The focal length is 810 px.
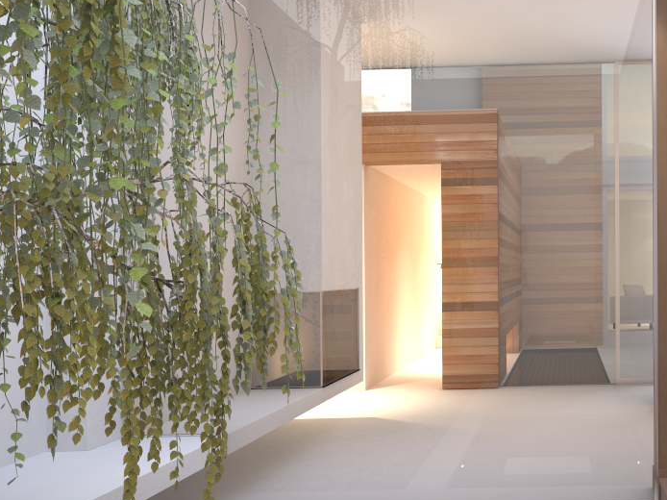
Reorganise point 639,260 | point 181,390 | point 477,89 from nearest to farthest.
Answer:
point 181,390 → point 639,260 → point 477,89

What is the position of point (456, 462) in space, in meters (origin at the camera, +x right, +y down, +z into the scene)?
(0.59, 1.02, 3.86)

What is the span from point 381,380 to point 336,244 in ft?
2.27

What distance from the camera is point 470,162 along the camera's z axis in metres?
3.88

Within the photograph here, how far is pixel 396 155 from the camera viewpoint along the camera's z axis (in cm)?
398

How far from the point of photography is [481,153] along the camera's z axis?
152 inches

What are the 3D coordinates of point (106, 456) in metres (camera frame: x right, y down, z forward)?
(-0.94, 0.90, 3.88)

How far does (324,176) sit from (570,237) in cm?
123

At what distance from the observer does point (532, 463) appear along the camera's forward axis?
12.3 ft

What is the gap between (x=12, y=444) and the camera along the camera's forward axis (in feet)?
12.7

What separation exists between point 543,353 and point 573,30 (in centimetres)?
156

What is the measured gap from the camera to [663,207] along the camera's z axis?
11.8 feet

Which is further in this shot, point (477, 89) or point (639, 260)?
point (477, 89)

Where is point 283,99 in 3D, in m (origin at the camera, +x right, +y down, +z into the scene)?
(-0.24, -0.73, 4.15)

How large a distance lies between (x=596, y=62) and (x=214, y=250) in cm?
239

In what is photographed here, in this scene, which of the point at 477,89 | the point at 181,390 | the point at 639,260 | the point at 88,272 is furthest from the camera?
the point at 477,89

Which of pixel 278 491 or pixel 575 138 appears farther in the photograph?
pixel 278 491

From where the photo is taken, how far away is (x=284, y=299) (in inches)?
82.8

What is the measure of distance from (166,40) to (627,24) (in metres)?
2.17

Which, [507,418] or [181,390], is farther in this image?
[507,418]

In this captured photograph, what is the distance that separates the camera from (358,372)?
158 inches

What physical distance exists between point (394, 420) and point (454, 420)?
0.29 meters

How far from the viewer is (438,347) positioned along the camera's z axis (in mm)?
3899
